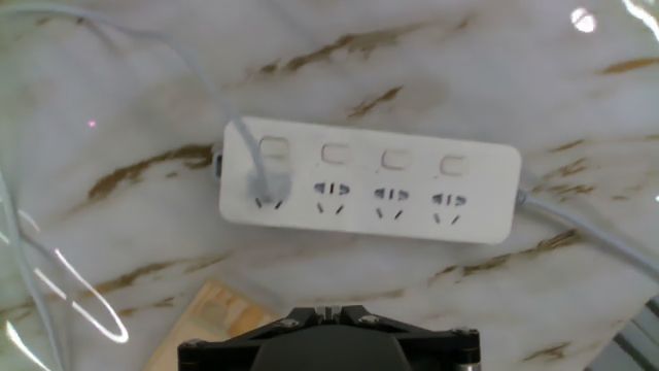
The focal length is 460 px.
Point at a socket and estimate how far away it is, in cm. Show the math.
Pixel: (372, 194)
Edges: (222, 167), (514, 200)
Apparent size = √((514 − 222)² + (200 − 167)²) = 294 px
Actual size ≈ 20.8 cm
Depth = focal length × actual size / apparent size = 460 × 20.8 / 294 = 32.5 cm
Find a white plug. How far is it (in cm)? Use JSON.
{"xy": [259, 192], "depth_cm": 31.9}
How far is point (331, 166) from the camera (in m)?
0.318
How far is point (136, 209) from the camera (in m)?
0.334
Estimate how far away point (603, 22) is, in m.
0.354
